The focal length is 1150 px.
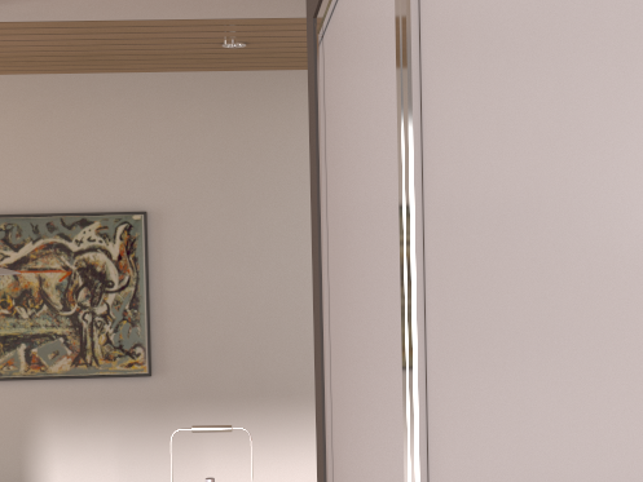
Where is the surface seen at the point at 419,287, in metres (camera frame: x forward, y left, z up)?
(0.59, -0.05, -0.02)

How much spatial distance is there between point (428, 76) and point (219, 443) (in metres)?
5.14

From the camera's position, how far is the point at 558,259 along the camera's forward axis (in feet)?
1.14

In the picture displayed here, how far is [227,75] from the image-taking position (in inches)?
220

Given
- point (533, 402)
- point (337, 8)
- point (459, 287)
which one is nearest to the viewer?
point (533, 402)

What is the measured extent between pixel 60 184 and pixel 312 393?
1.59m

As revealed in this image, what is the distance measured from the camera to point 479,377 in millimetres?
463

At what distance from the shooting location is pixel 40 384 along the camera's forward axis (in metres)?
5.50

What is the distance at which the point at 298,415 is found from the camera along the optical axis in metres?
5.59

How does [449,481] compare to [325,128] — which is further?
[325,128]

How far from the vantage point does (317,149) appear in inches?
47.8

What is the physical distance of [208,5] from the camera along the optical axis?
2895mm

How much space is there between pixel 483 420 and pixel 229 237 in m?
5.15

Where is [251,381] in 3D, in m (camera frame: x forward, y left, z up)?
(5.58, 0.34, -0.69)

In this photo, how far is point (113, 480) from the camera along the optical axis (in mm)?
5521

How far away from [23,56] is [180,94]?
2.71ft

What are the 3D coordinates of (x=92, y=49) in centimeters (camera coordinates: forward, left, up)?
(493, 98, 82)

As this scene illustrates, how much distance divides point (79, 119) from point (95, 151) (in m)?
0.17

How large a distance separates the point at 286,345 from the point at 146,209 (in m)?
0.95

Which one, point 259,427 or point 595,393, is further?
point 259,427

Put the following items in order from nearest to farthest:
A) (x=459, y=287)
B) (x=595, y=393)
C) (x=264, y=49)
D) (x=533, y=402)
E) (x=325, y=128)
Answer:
(x=595, y=393) < (x=533, y=402) < (x=459, y=287) < (x=325, y=128) < (x=264, y=49)

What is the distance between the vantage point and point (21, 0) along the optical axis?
2776 mm

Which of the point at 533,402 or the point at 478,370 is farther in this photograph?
the point at 478,370
